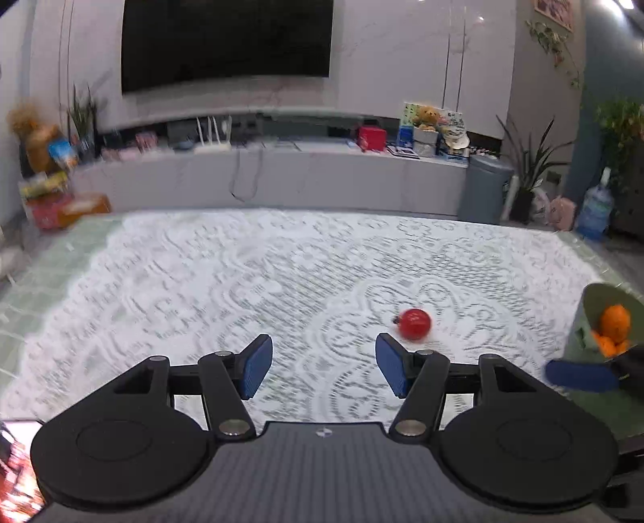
Find the depth of point [149, 274]. Answer in a sentence.
=> I'd say 34.5 cm.
is point [394, 403] further away than 34 cm from cam
=> No
Please report the distance between the lens and point [280, 352]. Tell me briefly.
=> Depth: 26.0 cm.
Find the distance between point [211, 412] and the camera. Tell me briefly.
=> 6.5 cm from the camera.
Can you estimate how far point [211, 412] is from point [213, 76]? Tell me briefly.
=> Estimated: 171.8 cm.
Check whether the distance from the camera to point [363, 173] exceeds 90 cm.
=> Yes
From this vantage point, how far off is point [213, 76]? Tell me briefly.
=> Roughly 129.0 cm.
What's the camera depth reading for point [248, 50]? Tell me briefly.
=> 122.6 cm from the camera.
